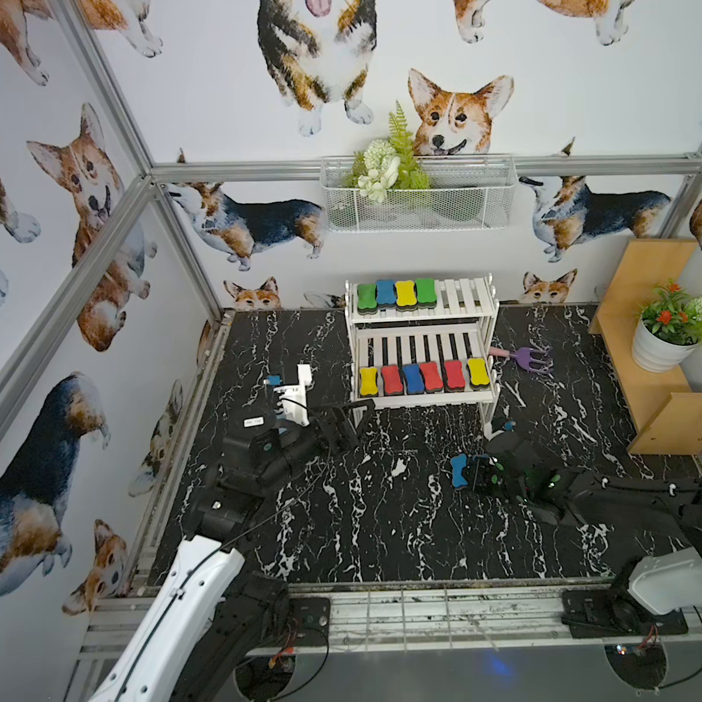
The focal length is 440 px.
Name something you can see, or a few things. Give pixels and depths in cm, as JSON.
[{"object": "white wire basket", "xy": [460, 185], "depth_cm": 95.5}, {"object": "wooden corner shelf", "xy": [667, 417], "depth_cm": 83.1}, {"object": "potted plant white pot", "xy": [672, 323], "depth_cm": 90.1}, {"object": "artificial fern white flowers", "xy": [383, 167], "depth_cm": 80.6}, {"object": "purple pink toy rake", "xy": [526, 355], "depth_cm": 113.1}]
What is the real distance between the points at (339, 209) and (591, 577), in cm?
85.5
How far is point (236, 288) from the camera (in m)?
1.222
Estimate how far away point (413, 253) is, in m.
1.144
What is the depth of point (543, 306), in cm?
126.6
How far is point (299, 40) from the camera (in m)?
0.784
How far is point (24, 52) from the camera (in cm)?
64.9
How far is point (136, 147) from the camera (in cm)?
88.4
